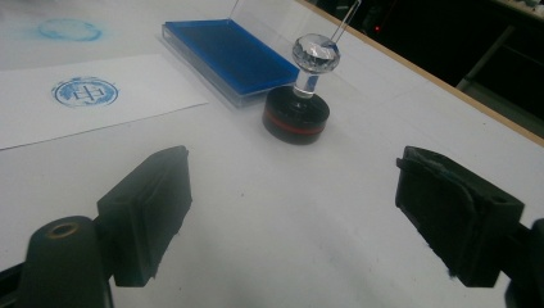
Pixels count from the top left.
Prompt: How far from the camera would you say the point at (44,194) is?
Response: The depth is 14.3 cm.

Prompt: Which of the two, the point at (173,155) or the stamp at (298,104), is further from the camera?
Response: the stamp at (298,104)

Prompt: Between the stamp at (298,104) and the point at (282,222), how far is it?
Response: They're about 9.3 cm apart.

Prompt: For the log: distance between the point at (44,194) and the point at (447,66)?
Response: About 177.8 cm, straight-line.

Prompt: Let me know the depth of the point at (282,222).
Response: Approximately 16.8 cm.

